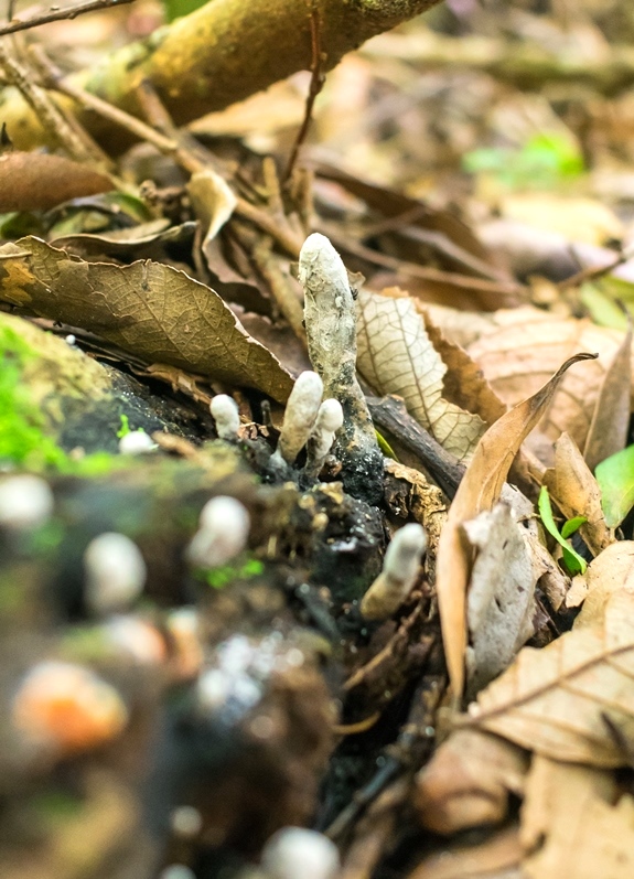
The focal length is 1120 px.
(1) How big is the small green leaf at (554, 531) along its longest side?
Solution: 18 mm
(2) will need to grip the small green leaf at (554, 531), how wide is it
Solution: 6 mm
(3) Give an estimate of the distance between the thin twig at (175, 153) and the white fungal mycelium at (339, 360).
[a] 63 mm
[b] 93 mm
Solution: b
